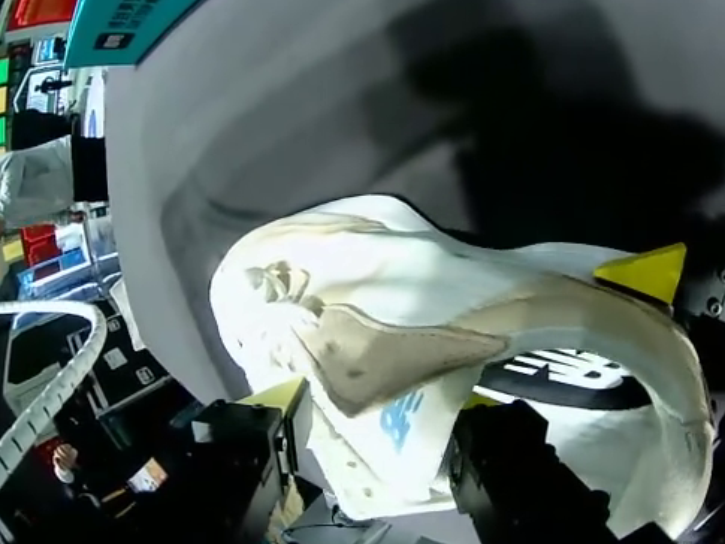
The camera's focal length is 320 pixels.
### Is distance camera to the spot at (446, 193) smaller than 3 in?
No.

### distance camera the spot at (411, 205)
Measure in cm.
Looks like 16.9 cm.

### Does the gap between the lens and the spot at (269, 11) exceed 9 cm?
Yes.

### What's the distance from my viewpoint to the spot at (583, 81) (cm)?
I'd say 9.8 cm.

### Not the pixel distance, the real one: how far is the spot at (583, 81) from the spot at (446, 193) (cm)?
9.4 cm

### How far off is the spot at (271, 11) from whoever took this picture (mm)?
Around 176 mm.

